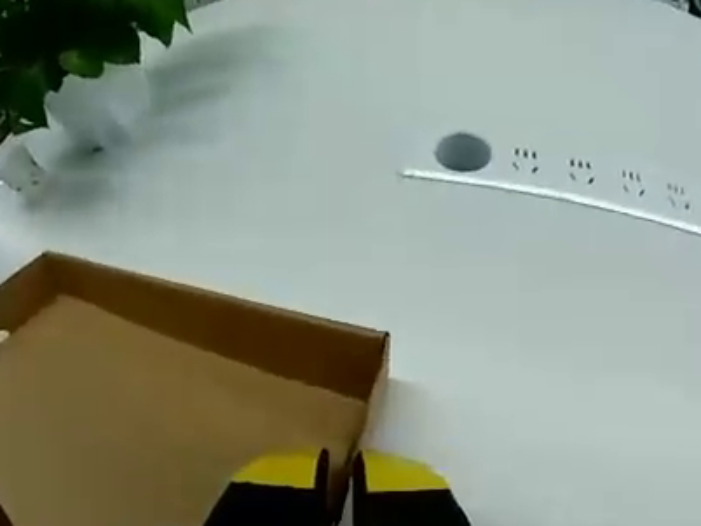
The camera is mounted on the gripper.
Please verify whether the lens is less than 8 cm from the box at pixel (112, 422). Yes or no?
no

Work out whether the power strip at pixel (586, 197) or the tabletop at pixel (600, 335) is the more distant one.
the power strip

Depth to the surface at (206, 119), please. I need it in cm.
36.6 cm

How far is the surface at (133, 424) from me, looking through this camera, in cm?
15.8 cm

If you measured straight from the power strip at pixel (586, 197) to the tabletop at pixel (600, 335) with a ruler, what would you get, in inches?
3.8 in

